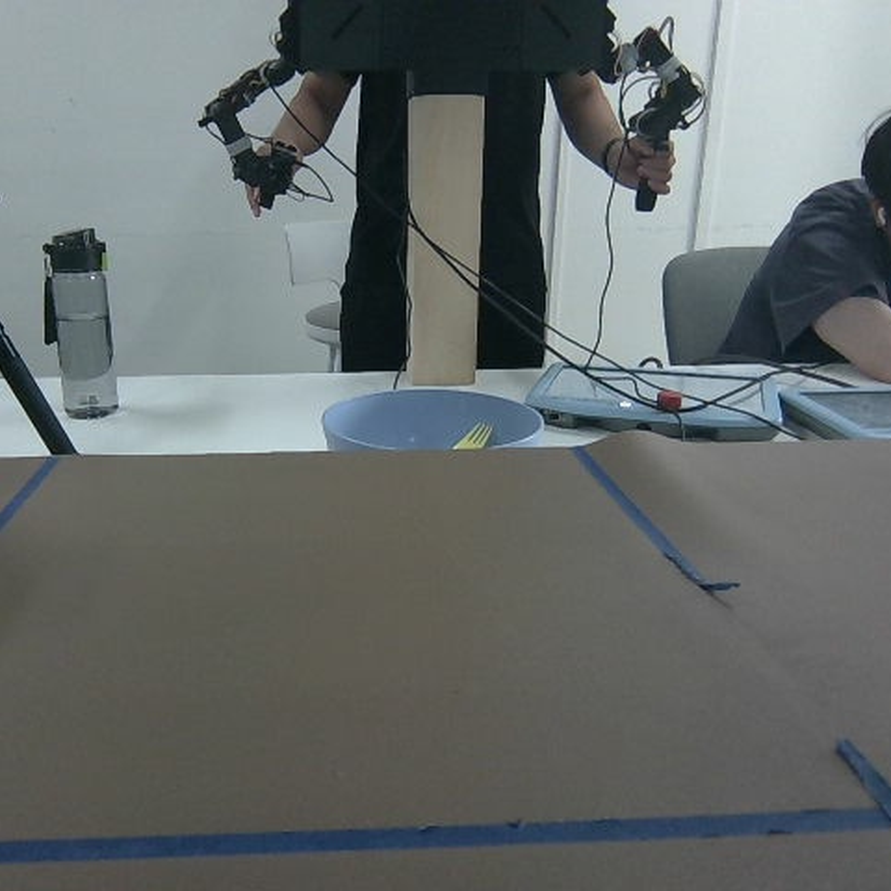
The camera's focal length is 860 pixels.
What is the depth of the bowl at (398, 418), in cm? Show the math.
Physical size: about 19.7 cm
Opposite edges: (322, 419), (542, 419)
Apparent size = 542 - 322 = 220 px
Depth = focal length * physical size / apparent size = 860 * 19.7 / 220 = 77.0 cm
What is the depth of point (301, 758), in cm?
32.9
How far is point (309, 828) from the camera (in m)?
0.295
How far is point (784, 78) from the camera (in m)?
2.343
